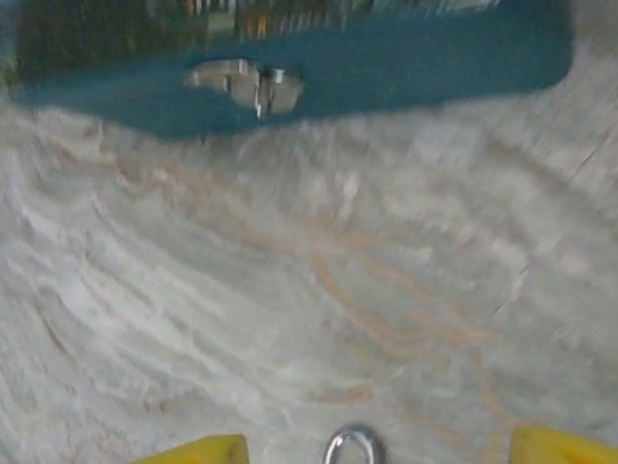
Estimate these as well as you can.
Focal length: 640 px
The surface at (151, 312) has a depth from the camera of 262 millimetres.
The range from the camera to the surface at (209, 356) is 247 millimetres.
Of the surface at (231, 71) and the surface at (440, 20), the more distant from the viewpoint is the surface at (231, 71).
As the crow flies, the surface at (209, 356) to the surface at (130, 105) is 97 millimetres.
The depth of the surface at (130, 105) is 208 millimetres.
